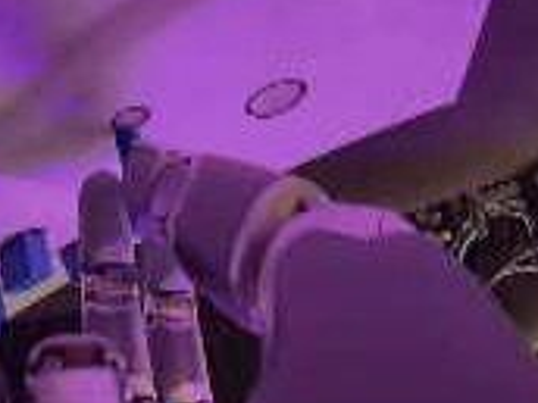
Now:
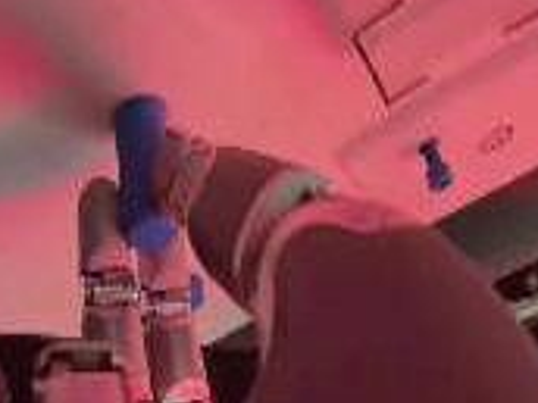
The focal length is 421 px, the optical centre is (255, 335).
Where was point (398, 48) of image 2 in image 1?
out of view
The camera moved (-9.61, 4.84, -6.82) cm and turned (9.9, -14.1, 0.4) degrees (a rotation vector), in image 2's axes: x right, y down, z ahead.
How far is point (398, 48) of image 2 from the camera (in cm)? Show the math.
Same point in image 1: out of view, so can't triangulate
Estimated depth ≈ 12.1 cm
